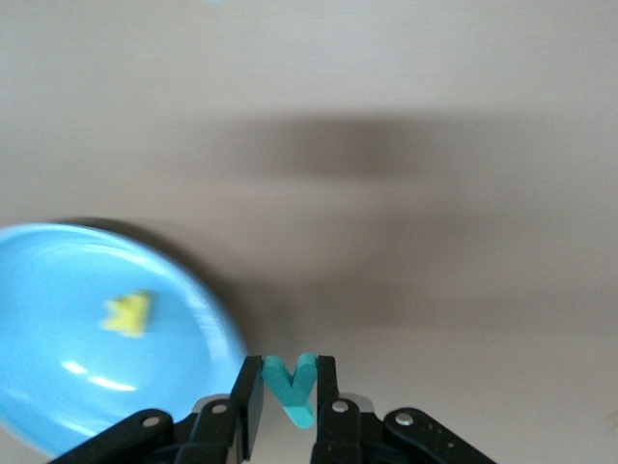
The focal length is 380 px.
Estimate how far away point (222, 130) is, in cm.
19.9
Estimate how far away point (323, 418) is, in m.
0.112
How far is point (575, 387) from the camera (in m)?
0.234
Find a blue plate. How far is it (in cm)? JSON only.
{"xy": [58, 388], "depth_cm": 27.2}
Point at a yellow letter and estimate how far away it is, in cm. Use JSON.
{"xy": [128, 313], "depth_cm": 23.8}
